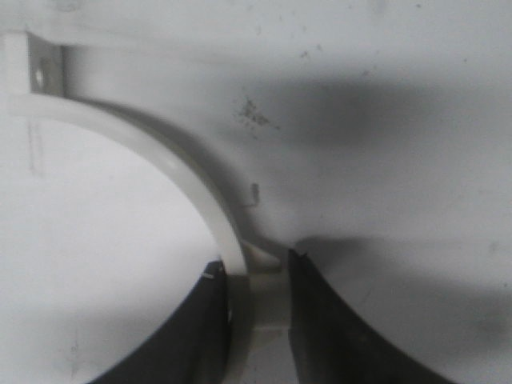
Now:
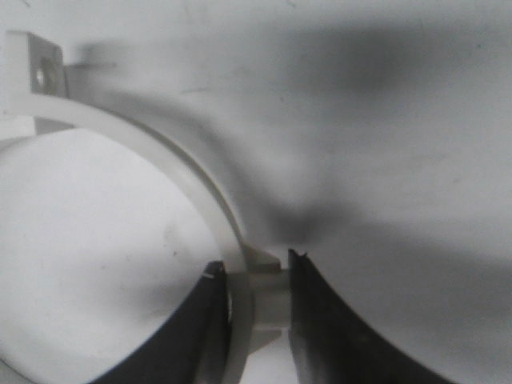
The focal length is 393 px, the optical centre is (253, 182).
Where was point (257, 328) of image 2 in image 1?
moved
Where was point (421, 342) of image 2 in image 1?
out of view
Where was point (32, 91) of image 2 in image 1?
moved
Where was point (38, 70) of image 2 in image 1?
moved
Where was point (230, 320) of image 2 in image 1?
on the gripper
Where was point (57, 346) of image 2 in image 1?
out of view
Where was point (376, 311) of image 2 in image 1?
out of view
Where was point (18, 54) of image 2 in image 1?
moved
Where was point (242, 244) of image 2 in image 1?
moved
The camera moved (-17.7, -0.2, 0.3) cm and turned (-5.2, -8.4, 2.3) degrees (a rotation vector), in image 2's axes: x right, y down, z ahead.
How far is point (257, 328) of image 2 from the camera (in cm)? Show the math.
In image 1: it moved, so can't triangulate
Depth ≈ 11.2 cm
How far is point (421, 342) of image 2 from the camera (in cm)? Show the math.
In image 1: out of view, so can't triangulate
Depth ≈ 14.8 cm
